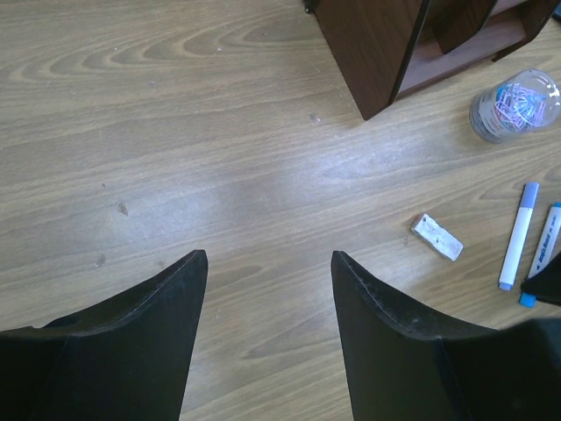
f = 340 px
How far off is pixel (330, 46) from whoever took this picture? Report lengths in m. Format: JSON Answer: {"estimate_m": 0.340}
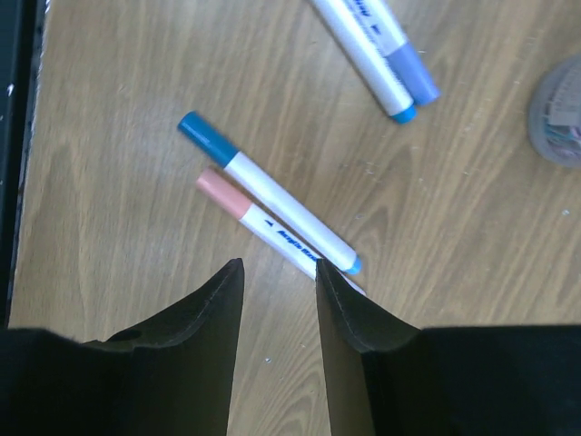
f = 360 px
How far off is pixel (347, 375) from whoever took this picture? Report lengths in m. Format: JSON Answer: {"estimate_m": 0.067}
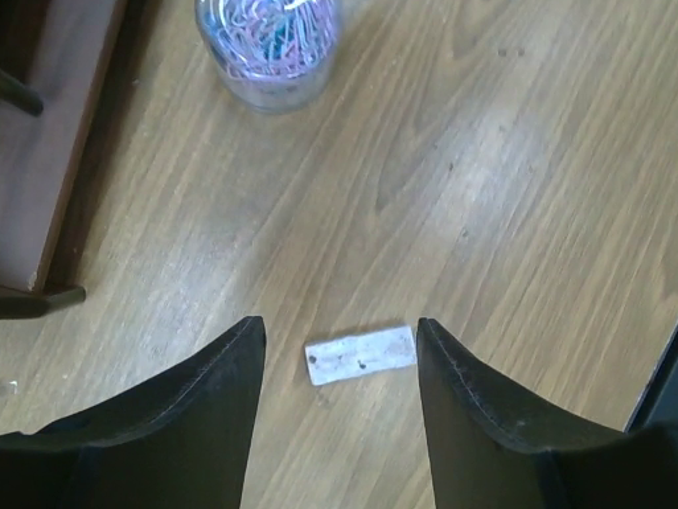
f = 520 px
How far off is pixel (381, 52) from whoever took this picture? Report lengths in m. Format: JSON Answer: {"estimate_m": 0.266}
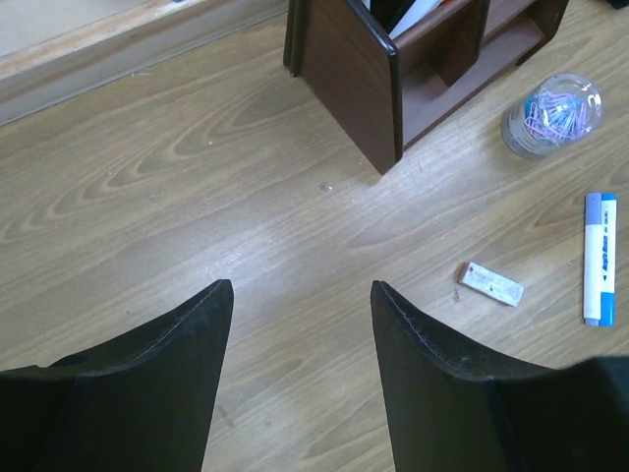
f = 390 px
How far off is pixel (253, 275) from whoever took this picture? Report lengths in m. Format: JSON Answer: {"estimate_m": 0.334}
